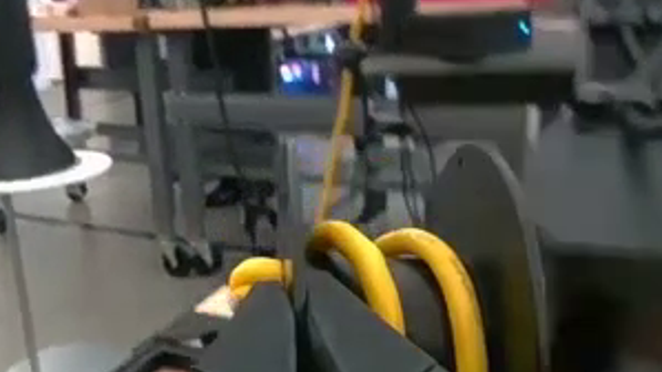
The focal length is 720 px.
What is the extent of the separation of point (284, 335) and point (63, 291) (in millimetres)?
2781

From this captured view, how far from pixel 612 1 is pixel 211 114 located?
7.468 ft

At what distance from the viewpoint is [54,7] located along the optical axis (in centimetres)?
260.1

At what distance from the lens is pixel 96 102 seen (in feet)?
11.605

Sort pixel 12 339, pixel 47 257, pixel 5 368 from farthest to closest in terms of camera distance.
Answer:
pixel 47 257, pixel 12 339, pixel 5 368

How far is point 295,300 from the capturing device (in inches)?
3.75

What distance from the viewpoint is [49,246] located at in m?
3.086

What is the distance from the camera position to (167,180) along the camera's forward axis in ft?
8.997

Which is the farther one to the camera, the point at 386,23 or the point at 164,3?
the point at 164,3

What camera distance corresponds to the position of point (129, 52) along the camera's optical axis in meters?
2.981

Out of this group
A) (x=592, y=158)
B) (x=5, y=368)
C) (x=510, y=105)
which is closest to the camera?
(x=592, y=158)

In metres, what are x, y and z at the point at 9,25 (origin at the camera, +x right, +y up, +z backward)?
(-0.800, 0.401, -1.692)

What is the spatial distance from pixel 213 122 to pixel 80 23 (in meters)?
0.583

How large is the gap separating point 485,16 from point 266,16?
1.342 meters

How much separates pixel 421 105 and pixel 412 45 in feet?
0.255

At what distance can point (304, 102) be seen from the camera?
7.666ft

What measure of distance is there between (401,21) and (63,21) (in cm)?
185.9

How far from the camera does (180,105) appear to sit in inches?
99.63

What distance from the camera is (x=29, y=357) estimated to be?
77.21 inches

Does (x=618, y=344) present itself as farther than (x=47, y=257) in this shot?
No

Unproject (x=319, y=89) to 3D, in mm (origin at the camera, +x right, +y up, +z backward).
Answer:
(-47, 322, -2426)

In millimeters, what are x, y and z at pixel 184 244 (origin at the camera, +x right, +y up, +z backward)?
(-591, -235, -2827)

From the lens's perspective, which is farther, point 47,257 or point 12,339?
point 47,257
